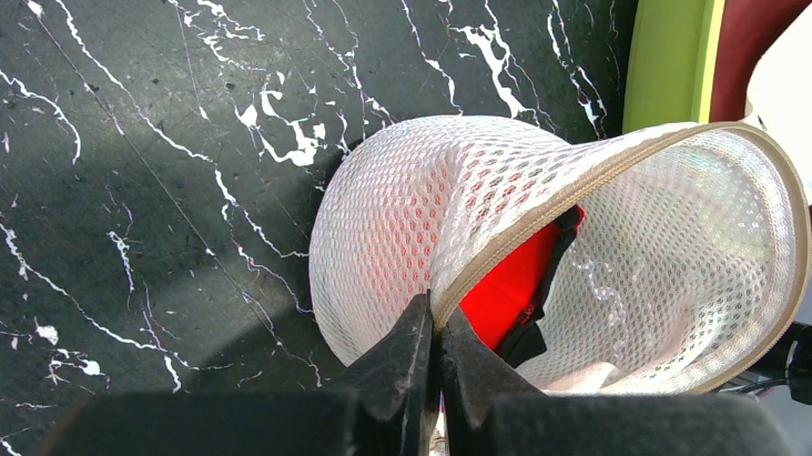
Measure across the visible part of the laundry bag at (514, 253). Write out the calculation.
Actual size ≈ 19.6 cm
Endpoints: (310, 248), (809, 262)
Apparent size = √((809 - 310)² + (262 - 248)²) = 499 px
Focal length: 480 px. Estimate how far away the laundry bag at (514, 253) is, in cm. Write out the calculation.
Distance from the camera = focal length · actual size / apparent size = 480 · 19.6 / 499 = 18.9 cm
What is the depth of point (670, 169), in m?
0.178
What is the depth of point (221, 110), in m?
0.217
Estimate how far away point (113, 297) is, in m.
0.206
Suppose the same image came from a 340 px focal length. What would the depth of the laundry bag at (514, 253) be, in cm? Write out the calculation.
Distance from the camera = focal length · actual size / apparent size = 340 · 19.6 / 499 = 13.4 cm
